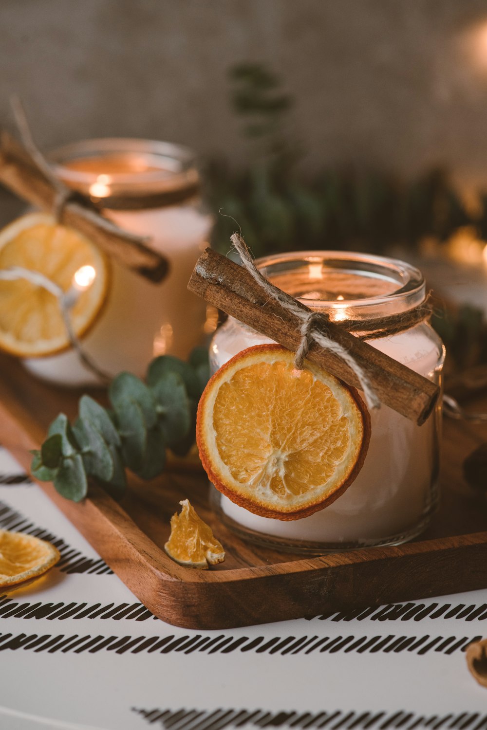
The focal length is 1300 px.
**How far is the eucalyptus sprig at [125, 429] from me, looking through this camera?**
Approx. 44.8 cm.

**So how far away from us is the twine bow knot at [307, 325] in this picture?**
Approx. 37.7 cm.

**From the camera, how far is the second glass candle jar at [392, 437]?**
Approx. 39.7 cm.

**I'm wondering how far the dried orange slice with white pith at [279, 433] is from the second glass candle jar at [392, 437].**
Approx. 3.5 cm.

